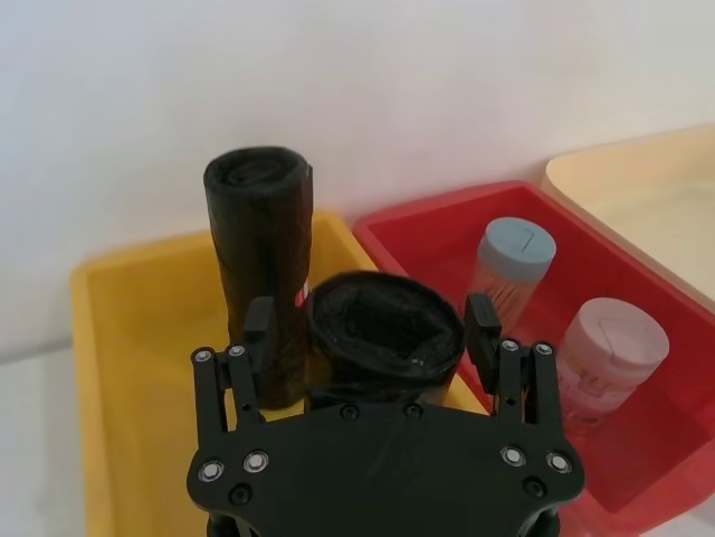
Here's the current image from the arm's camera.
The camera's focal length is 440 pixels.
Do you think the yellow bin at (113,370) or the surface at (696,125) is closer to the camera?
the yellow bin at (113,370)
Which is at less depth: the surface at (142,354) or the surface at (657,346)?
the surface at (657,346)
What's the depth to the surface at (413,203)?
38.0 cm
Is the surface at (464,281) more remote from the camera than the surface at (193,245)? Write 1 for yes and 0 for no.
1
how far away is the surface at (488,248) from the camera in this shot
31.7 cm
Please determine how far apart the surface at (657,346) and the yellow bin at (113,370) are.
31.7 cm
